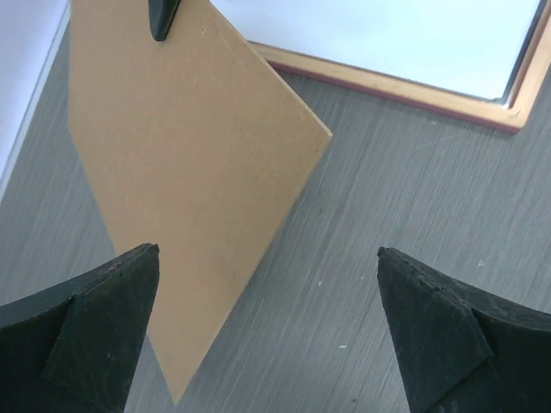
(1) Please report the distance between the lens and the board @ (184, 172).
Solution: Close to 23.7 cm.
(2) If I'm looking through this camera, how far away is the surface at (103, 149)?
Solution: Roughly 35.8 cm from the viewpoint.
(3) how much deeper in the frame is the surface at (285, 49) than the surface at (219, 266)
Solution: Close to 21.6 cm.
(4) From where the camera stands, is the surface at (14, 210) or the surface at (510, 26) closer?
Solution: The surface at (510, 26) is nearer the lens.
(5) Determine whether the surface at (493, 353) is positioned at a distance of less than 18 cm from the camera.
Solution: Yes
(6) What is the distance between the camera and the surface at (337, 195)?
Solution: Around 40.3 cm.
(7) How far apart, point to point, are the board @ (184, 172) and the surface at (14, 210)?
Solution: roughly 44.6 cm
